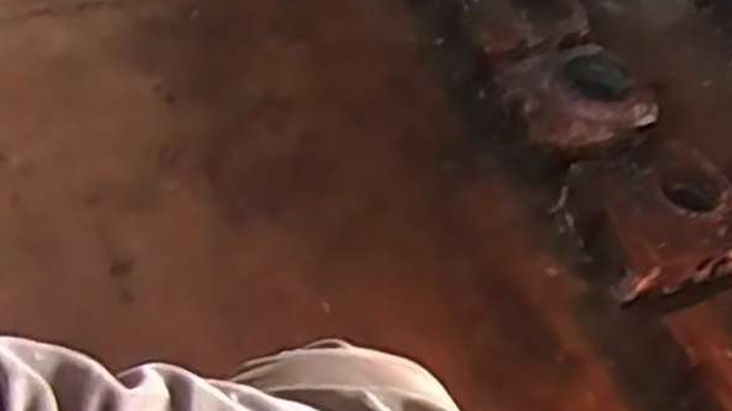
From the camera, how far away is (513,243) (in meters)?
1.05

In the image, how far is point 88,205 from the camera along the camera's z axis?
1042mm

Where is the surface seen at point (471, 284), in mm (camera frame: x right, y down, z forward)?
(113, 85, 1031)

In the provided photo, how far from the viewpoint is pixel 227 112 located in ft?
3.67

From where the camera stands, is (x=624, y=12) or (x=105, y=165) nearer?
(x=105, y=165)

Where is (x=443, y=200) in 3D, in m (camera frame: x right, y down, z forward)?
(0.086, -0.005, 1.068)

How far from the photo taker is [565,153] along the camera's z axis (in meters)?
1.07

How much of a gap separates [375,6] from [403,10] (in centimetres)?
3.7

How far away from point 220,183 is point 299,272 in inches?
5.21

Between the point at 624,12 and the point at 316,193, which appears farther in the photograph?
the point at 624,12

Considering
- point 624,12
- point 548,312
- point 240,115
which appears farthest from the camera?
point 624,12

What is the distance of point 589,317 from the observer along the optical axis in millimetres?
1012

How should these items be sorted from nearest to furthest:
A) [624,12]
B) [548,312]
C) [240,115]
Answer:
[548,312] < [240,115] < [624,12]

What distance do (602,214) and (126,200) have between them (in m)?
0.51

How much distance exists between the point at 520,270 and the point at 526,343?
83 mm

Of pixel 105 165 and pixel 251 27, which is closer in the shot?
pixel 105 165

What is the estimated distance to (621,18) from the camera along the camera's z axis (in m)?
1.24

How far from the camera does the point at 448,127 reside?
1119 millimetres

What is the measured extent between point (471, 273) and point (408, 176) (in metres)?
0.13

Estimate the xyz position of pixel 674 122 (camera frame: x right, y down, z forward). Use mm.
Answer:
(380, -102, 1169)

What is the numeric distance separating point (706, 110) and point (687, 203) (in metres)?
0.23

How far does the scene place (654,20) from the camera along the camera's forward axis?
4.145ft

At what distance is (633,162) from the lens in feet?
3.48
